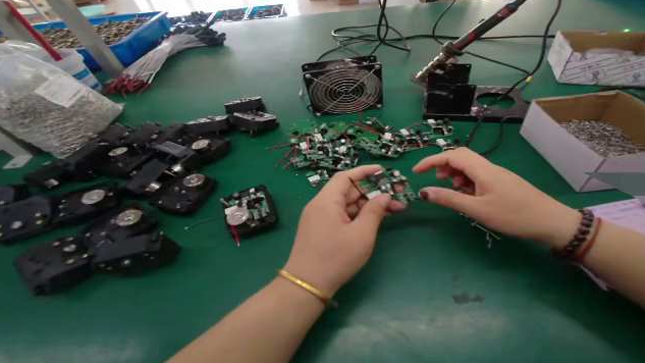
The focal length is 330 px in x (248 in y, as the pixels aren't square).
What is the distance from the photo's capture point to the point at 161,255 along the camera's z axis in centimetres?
37.9

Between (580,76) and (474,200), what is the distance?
44.3 cm

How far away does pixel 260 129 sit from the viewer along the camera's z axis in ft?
1.679

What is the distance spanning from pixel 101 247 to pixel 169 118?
33.9cm

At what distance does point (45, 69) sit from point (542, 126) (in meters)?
0.723

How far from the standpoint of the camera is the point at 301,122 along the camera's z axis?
1.627 feet

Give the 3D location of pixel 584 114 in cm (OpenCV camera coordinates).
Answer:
(36.3, -11.8, 41.5)

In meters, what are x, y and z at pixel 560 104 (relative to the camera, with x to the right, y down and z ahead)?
(0.316, -0.131, 0.394)

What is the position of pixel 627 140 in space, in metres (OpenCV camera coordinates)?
(0.394, -0.066, 0.395)

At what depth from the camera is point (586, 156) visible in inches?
13.01

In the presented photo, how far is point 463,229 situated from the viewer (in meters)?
0.390

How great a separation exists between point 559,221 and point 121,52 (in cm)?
95.4

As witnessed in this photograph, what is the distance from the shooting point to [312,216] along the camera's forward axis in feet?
0.994

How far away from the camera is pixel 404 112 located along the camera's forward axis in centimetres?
57.7

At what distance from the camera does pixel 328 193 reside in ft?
1.008

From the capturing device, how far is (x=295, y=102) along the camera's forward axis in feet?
1.946
